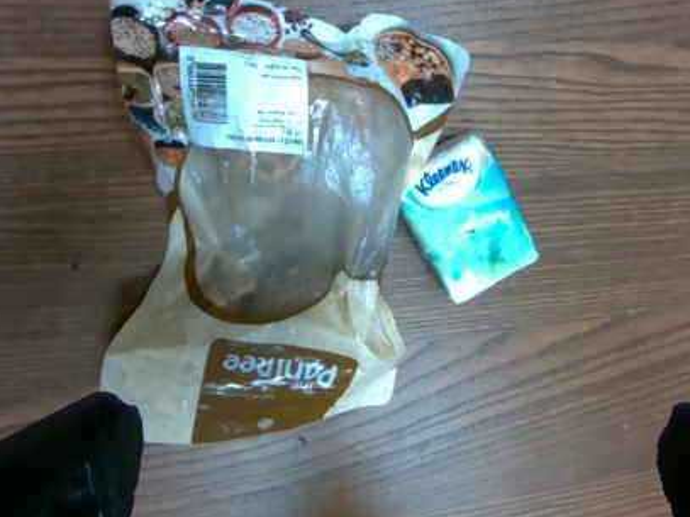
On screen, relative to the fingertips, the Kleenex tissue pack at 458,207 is higher.
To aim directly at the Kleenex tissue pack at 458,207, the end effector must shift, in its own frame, down.
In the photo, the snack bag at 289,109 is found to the left of the gripper.
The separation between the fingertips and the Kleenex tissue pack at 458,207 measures 18.7 centimetres.
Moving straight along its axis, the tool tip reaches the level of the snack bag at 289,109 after 14.9 centimetres.
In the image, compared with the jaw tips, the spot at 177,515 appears lower.
